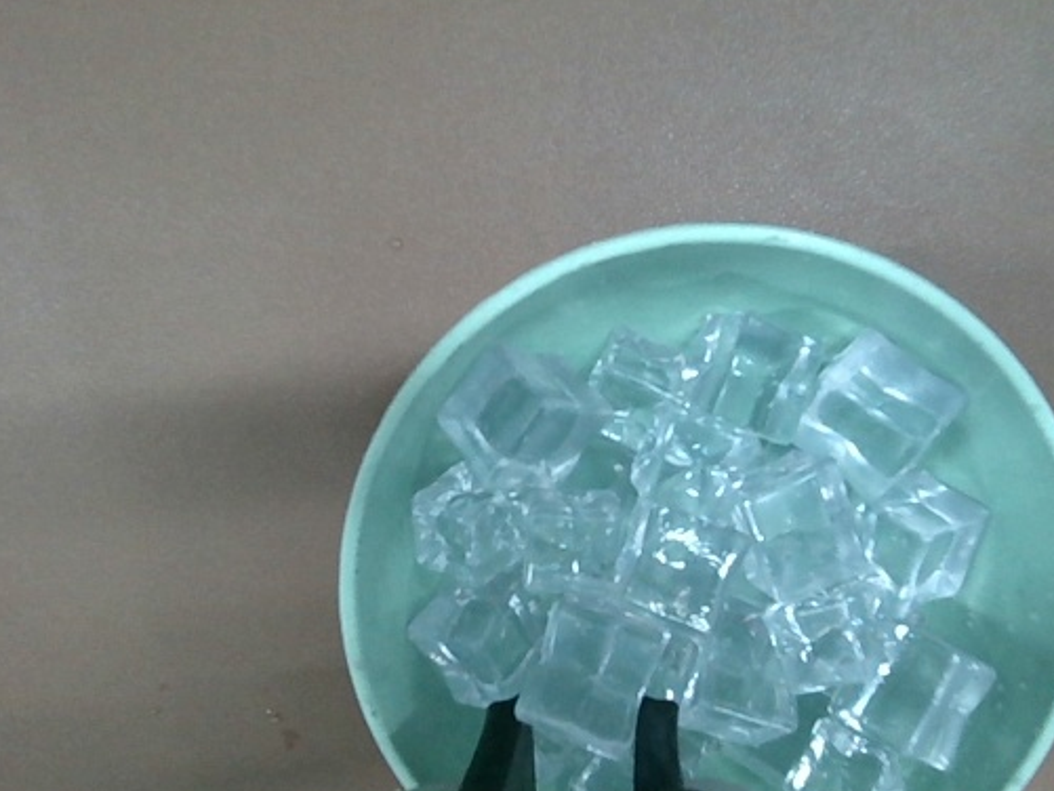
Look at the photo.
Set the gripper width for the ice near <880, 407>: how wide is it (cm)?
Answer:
Probably around 2.4 cm.
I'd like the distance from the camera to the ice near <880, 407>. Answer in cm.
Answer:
It's roughly 15.3 cm from the lens.
